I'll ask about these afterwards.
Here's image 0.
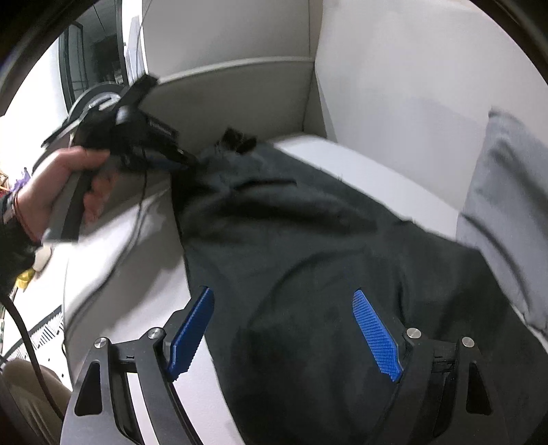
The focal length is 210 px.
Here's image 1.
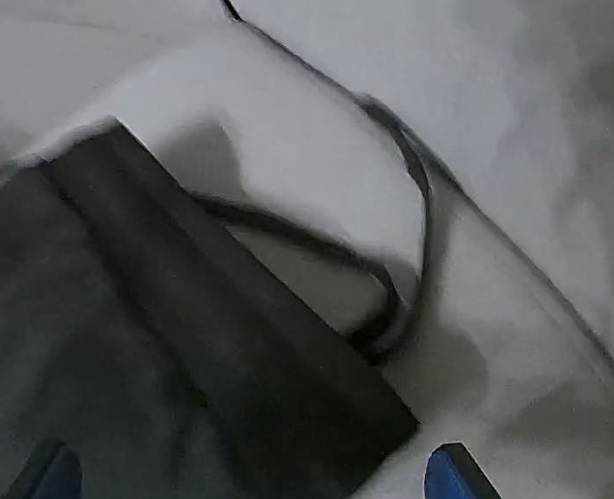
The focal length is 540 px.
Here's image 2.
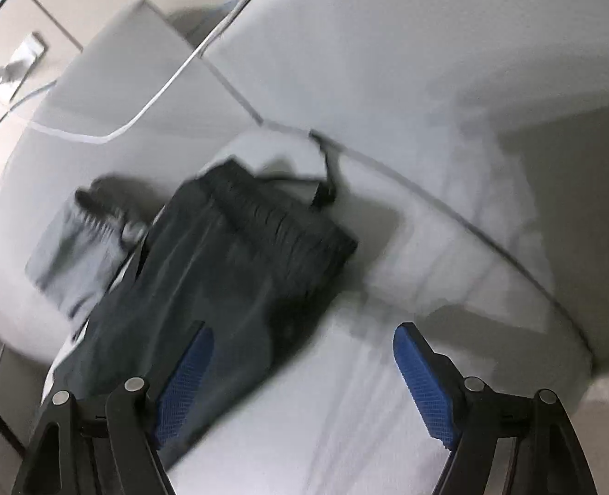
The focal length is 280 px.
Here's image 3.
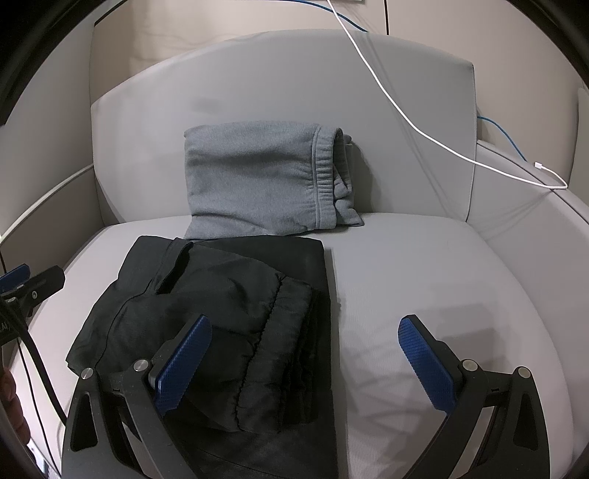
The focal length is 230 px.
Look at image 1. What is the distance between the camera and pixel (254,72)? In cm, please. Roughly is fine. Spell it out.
Thirty-eight centimetres.
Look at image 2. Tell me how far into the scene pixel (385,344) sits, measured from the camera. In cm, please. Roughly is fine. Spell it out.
Seventeen centimetres.
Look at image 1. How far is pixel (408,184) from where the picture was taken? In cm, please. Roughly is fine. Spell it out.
Twenty-seven centimetres.
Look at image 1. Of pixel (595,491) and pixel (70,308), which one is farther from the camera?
Pixel (70,308).
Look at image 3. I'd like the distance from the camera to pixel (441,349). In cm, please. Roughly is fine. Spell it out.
Seven centimetres.
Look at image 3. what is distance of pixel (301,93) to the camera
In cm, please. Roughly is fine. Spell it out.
Thirty-six centimetres.
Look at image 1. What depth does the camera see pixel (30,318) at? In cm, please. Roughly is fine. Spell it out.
Twenty-seven centimetres.
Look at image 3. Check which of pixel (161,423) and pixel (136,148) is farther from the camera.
Pixel (136,148).
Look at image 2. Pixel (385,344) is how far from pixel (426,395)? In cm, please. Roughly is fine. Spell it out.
Ten centimetres.
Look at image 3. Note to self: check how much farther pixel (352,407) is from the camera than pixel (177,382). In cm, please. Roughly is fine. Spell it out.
Ten centimetres.
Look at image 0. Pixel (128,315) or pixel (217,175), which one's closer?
Pixel (128,315).
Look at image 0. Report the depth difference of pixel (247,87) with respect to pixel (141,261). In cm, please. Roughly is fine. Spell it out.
Eleven centimetres.
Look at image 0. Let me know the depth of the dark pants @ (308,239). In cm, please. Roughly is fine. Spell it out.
Twenty-four centimetres.
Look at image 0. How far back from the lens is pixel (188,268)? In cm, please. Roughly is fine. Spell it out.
Twenty-three centimetres.
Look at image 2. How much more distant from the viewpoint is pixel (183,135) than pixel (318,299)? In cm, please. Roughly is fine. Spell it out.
Thirty-one centimetres.
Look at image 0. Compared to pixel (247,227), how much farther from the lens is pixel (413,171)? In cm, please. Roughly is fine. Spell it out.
Nine centimetres.
